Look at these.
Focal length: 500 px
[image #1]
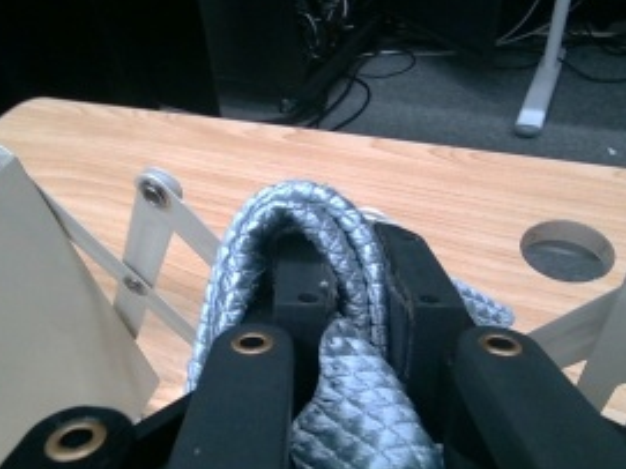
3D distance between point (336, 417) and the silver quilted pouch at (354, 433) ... 0.4 cm.
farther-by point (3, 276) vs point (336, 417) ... 8.7 cm.
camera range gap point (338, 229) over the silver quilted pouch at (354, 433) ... 2.8 cm.
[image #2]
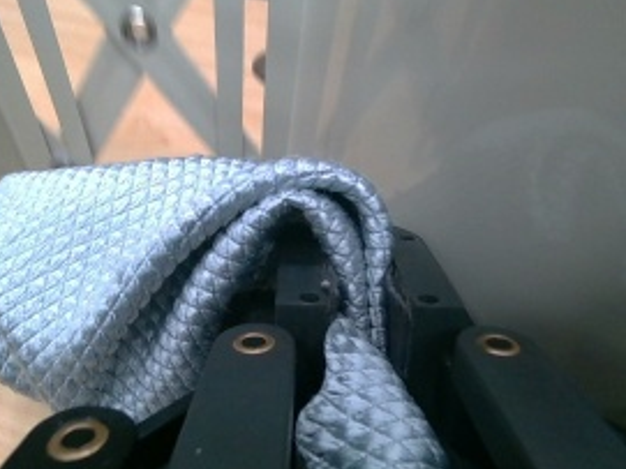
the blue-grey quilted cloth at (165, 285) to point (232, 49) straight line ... 8.8 cm.
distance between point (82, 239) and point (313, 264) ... 4.5 cm.
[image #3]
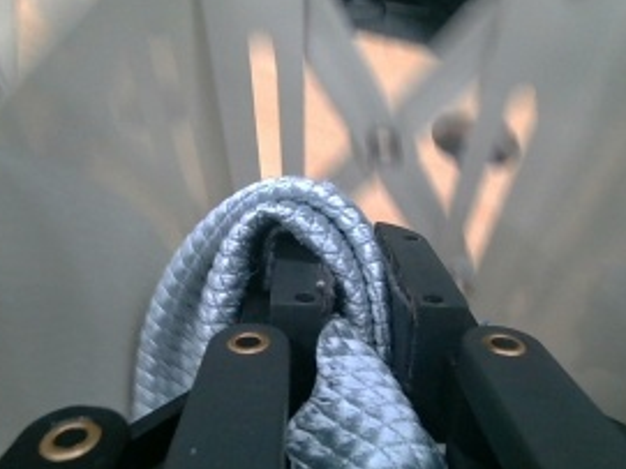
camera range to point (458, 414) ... 7.3 cm.
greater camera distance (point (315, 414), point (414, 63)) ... Point (414, 63).
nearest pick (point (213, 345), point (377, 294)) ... Point (213, 345).
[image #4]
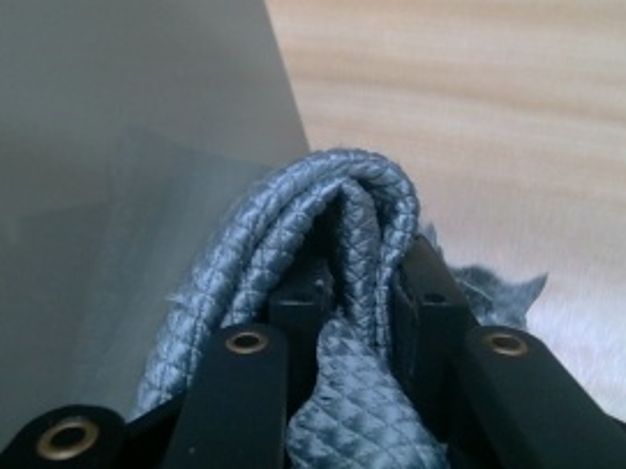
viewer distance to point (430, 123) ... 15.5 cm.
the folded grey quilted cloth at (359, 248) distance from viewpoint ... 9.4 cm.
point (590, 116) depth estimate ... 14.5 cm.
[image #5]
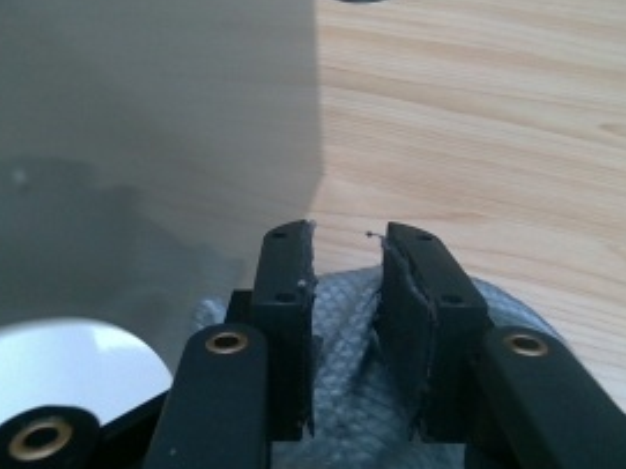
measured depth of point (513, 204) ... 19.0 cm.
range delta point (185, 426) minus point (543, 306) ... -10.8 cm.
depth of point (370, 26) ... 26.1 cm.
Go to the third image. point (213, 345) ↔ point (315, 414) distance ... 1.8 cm.
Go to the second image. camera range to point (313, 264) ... 9.1 cm.
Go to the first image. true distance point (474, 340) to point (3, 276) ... 14.8 cm.
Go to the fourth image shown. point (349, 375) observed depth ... 7.6 cm.
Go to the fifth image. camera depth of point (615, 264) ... 17.2 cm.
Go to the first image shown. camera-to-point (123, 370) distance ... 22.0 cm.
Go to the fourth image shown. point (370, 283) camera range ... 9.4 cm.
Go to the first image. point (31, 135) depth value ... 48.5 cm.
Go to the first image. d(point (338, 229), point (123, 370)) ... 16.6 cm.
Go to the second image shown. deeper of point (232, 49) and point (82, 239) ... Point (232, 49).
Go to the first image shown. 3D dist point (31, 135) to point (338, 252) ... 49.2 cm.
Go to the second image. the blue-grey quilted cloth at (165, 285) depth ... 9.5 cm.
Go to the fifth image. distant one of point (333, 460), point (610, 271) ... Point (610, 271).
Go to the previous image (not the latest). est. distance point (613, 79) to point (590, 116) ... 1.6 cm.
